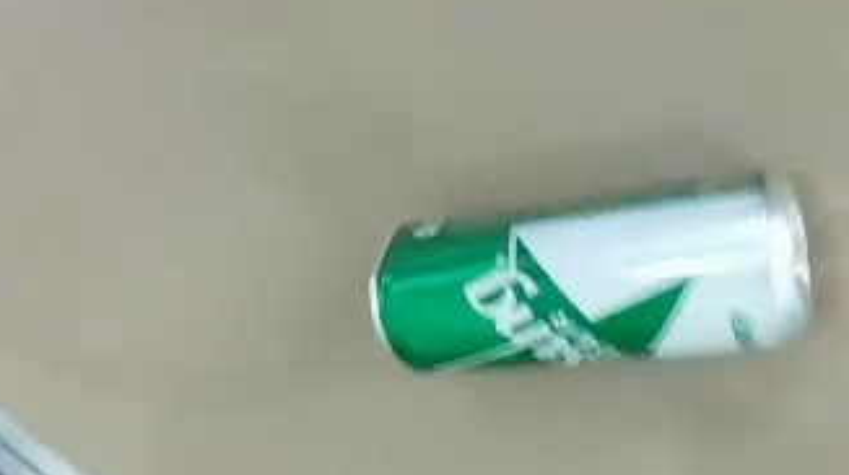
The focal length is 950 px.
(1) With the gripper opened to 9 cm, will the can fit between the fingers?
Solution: yes
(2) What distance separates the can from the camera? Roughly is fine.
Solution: around 23 cm
